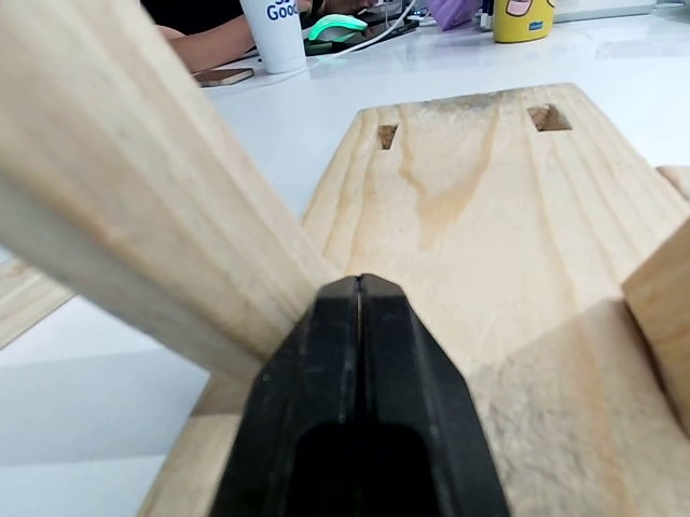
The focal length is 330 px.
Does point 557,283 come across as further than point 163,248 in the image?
Yes

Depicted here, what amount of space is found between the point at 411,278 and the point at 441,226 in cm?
2.8

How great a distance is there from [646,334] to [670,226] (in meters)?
0.050

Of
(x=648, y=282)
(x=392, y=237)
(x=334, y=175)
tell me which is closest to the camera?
(x=648, y=282)

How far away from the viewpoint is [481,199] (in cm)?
12.9

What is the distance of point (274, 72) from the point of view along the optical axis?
512 mm

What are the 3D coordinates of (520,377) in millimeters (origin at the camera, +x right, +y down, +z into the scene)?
(41, 25, 79)

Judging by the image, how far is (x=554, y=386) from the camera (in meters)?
0.077

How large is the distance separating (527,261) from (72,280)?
11.9cm

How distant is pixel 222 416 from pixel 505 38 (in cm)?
52.4

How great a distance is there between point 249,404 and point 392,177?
0.121 metres

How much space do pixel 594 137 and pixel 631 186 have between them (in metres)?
0.040

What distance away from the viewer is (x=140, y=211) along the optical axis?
0.201 ft

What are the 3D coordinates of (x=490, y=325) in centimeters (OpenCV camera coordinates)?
(3.9, 1.4, 9.1)

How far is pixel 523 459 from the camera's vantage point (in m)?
0.068

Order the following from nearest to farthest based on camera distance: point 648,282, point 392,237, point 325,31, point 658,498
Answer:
point 658,498 → point 648,282 → point 392,237 → point 325,31

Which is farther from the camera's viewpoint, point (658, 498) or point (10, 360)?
point (10, 360)

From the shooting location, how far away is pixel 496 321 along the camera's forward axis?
9.2 centimetres

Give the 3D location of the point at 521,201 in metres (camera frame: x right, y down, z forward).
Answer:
(0.065, -0.028, 0.125)

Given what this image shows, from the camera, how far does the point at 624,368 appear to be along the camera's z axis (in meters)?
0.078

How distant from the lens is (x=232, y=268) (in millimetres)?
71

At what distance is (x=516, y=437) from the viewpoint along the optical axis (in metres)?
0.071
